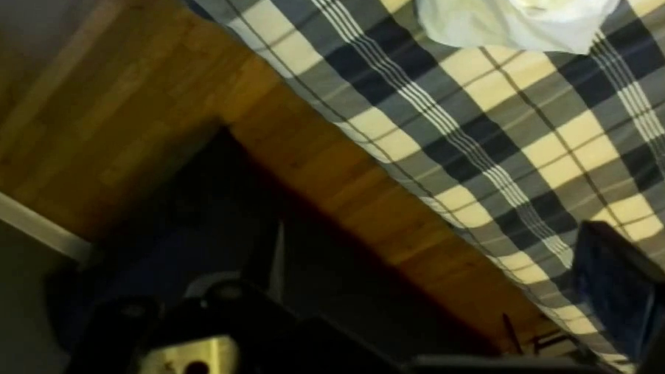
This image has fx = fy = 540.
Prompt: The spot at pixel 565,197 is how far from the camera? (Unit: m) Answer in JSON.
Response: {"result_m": 1.31}

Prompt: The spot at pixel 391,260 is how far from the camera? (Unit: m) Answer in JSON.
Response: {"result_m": 2.41}

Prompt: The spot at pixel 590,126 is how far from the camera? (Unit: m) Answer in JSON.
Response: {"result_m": 1.16}

